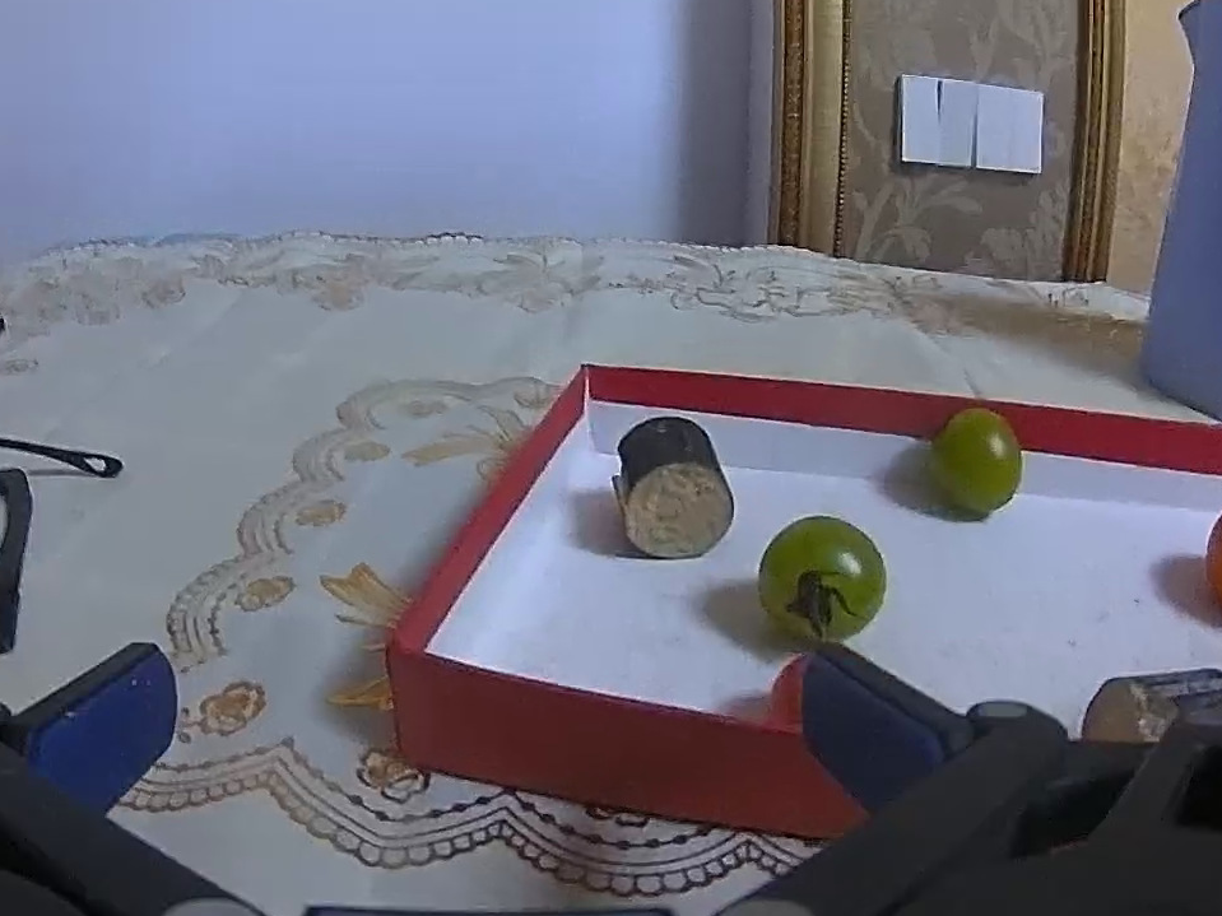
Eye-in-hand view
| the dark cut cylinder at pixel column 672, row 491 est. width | 3.3 cm |
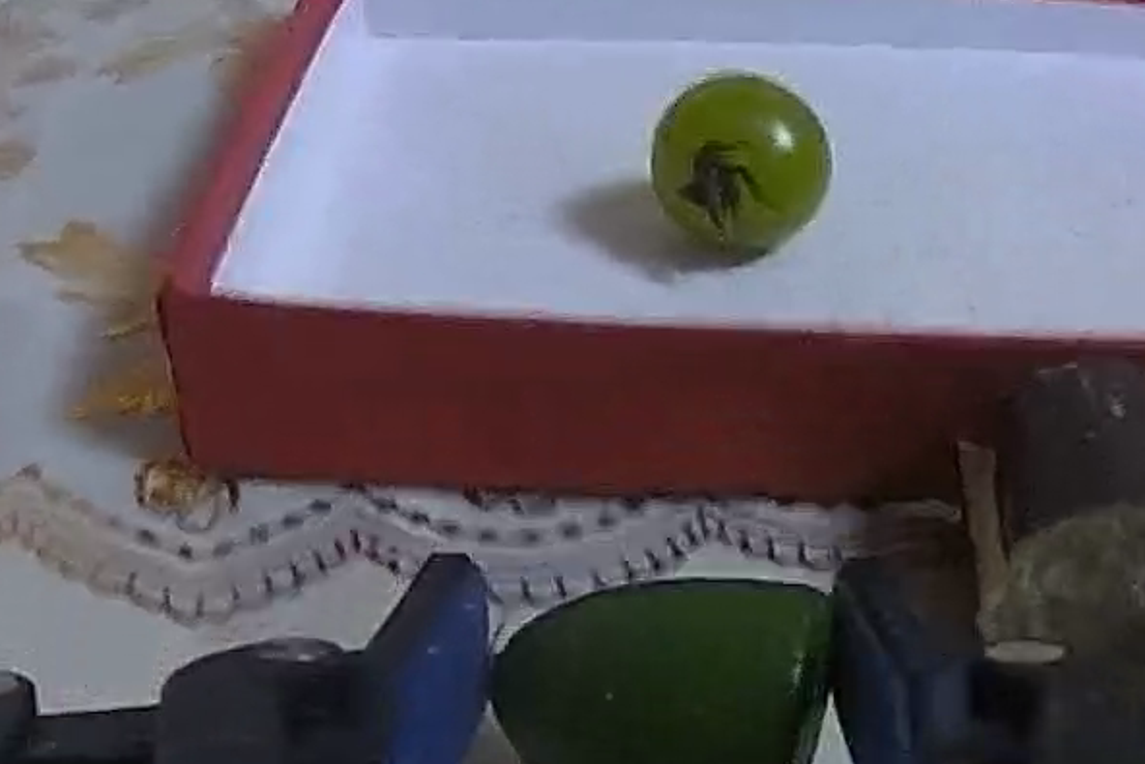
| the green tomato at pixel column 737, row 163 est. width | 3.4 cm |
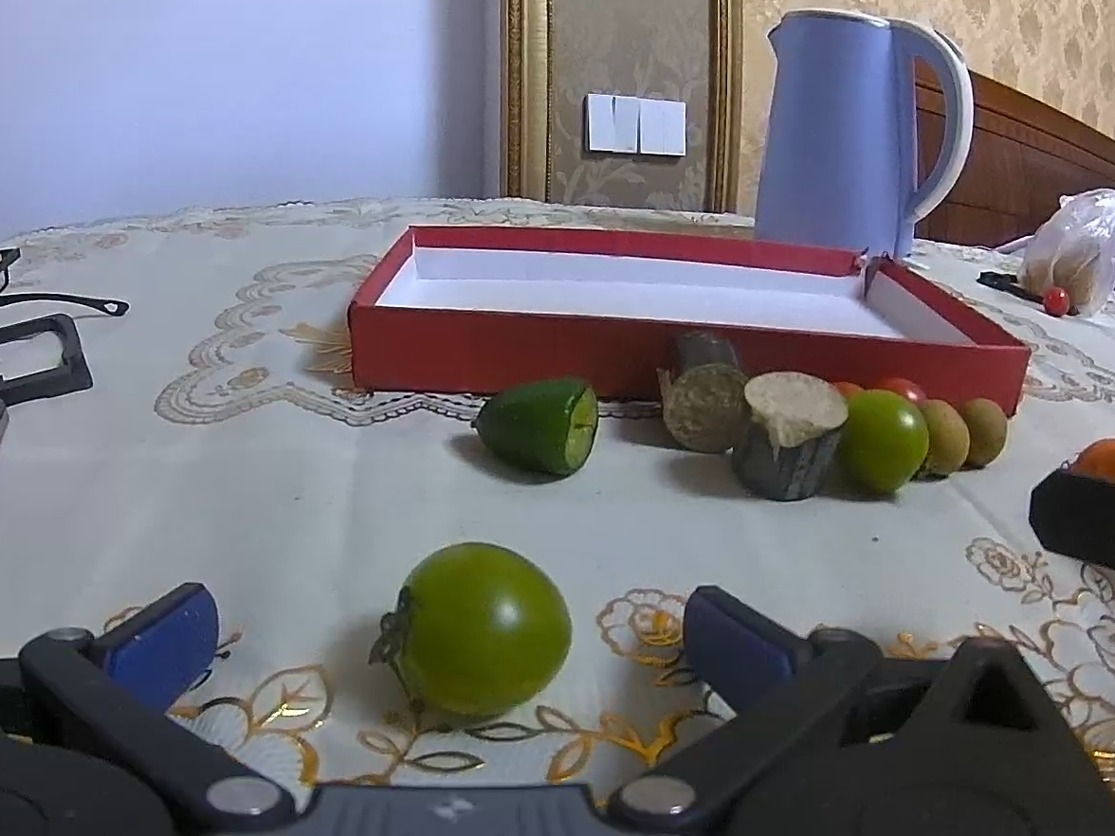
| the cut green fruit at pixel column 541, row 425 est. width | 3.7 cm |
